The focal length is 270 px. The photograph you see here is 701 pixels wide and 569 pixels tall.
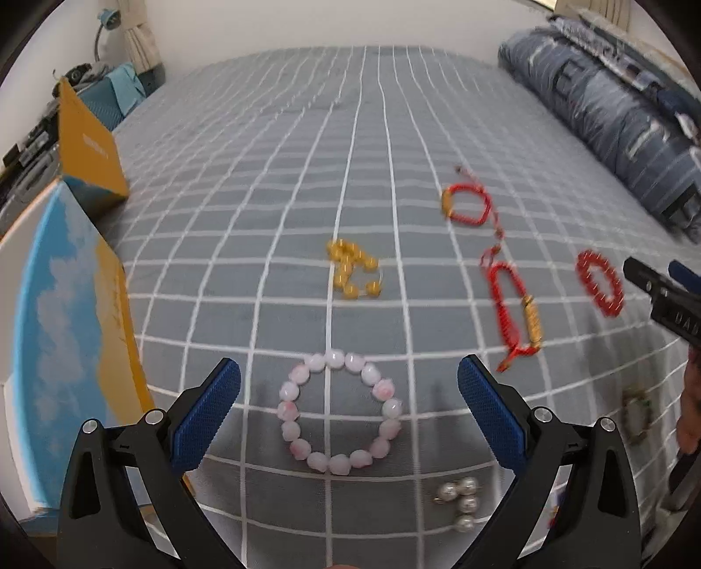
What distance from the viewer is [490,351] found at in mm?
158

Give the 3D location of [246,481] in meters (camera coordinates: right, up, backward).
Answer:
(-0.060, -0.112, -0.118)

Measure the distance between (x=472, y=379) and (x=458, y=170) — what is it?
273mm

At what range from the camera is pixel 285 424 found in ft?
0.451

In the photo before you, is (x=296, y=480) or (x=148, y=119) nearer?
(x=296, y=480)

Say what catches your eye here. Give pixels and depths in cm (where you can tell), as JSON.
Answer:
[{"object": "bed", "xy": [272, 184], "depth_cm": 27.3}, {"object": "pink bead bracelet", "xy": [339, 414]}]

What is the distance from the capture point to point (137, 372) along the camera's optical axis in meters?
0.146

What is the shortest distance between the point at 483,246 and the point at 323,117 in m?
0.358

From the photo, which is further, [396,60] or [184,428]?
[396,60]

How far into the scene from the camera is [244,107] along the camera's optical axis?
47.5cm

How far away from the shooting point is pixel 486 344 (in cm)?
16.1

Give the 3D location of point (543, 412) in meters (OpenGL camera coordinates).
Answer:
(0.063, -0.040, -0.063)

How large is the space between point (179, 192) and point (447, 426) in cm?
36.7

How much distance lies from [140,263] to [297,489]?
0.787ft

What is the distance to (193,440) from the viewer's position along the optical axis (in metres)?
0.065

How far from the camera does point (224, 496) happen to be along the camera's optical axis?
0.111 metres

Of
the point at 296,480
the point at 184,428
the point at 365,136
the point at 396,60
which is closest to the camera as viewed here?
the point at 184,428

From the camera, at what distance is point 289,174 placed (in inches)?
11.20
